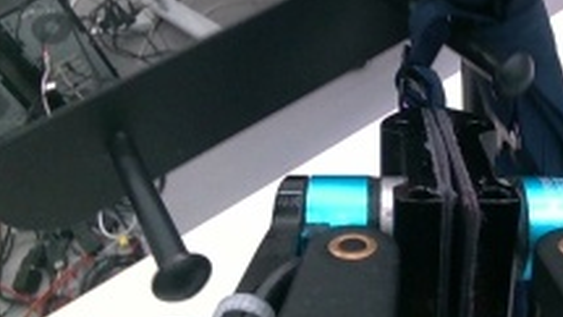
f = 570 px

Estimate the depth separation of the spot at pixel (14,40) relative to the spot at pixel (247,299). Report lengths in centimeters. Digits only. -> 134.5
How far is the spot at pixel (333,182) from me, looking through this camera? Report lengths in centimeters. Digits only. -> 9.0
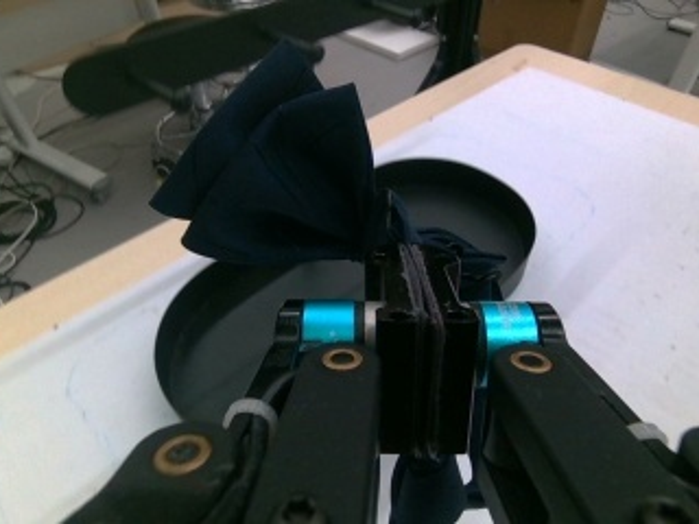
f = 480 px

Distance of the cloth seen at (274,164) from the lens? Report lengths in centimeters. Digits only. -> 13.2
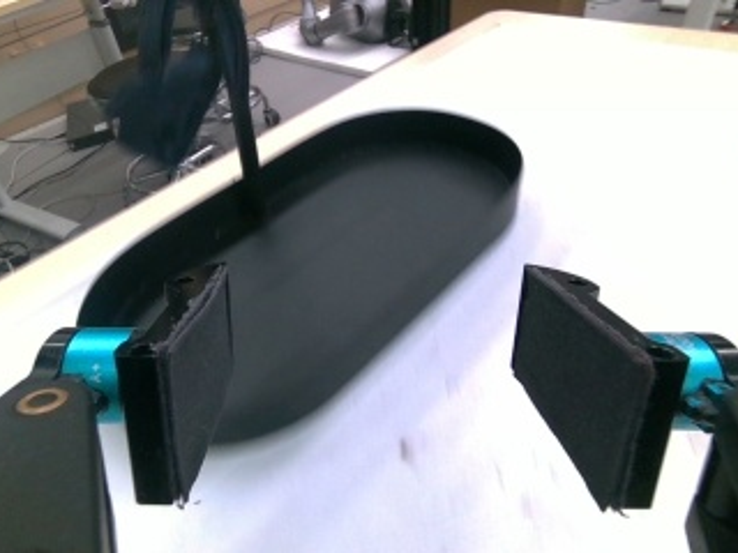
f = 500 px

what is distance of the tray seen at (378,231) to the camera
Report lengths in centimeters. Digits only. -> 32.6
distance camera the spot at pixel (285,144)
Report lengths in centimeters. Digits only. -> 46.4
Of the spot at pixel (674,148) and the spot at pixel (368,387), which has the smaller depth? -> spot at pixel (368,387)
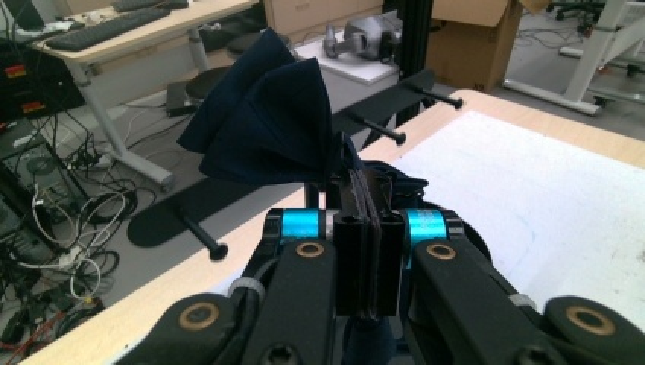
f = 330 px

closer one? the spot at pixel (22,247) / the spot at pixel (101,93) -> spot at pixel (22,247)
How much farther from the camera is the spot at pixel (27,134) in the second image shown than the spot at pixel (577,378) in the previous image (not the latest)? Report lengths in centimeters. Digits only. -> 145.1
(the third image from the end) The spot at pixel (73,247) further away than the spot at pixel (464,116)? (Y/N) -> Y
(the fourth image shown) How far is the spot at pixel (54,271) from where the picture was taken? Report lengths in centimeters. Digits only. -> 116.2
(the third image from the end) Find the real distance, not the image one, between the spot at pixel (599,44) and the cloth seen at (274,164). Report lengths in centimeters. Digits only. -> 262.1
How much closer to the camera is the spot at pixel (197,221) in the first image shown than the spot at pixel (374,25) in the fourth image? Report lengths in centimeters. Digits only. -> 98.3
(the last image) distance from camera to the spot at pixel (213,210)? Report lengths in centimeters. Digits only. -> 18.2
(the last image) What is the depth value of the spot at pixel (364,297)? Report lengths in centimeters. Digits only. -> 8.5
